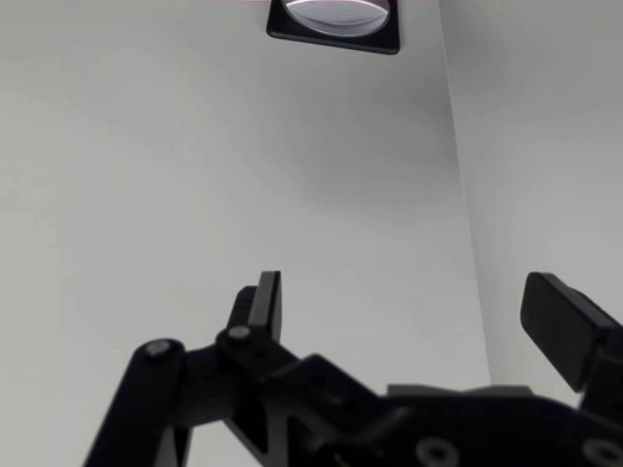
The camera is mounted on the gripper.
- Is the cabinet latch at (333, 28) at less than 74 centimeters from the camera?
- yes
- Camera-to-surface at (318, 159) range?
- 27.4 centimeters
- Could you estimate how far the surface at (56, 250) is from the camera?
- 24.4 centimeters
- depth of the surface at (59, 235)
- 24.6 centimeters
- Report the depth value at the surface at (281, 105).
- 28.2 centimeters
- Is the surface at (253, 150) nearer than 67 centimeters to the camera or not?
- yes
